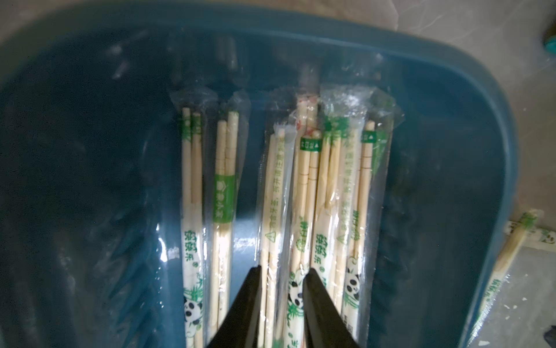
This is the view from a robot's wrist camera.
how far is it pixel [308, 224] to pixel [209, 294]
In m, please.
Approx. 0.075 m

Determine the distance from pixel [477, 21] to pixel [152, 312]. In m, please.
Approx. 0.262 m

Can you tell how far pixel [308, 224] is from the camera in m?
Approx. 0.108 m

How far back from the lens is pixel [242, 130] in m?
Approx. 0.105 m

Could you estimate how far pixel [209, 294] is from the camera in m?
Approx. 0.120 m

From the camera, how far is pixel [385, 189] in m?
Approx. 0.121 m

